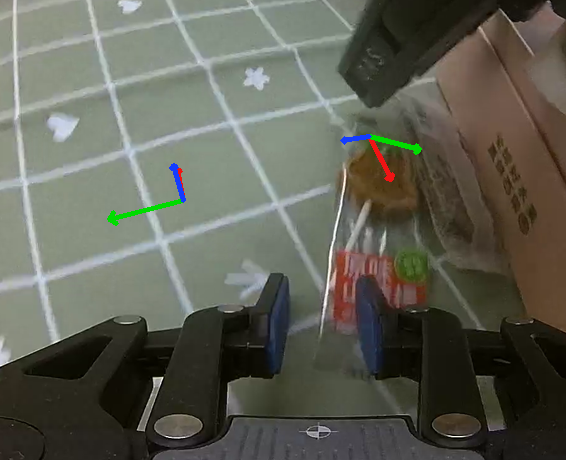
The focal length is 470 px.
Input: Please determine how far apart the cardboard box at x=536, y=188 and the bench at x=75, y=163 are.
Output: about 19.5 centimeters
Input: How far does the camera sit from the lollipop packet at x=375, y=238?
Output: about 19.1 centimeters
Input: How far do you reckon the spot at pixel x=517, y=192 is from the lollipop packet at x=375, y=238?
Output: about 6.6 centimeters
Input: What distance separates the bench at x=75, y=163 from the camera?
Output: about 19.2 centimeters
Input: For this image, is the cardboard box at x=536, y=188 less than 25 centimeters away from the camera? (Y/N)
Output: Y
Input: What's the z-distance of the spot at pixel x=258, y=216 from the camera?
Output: about 19.0 centimeters
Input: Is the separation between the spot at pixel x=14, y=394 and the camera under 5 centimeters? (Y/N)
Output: N
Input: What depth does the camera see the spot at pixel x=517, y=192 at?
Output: about 18.5 centimeters
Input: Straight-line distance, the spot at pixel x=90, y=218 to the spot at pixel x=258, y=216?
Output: about 6.8 centimeters
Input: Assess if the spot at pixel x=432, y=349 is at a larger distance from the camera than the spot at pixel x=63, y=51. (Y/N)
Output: N
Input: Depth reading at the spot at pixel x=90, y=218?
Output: about 17.9 centimeters
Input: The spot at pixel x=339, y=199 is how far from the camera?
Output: about 20.0 centimeters
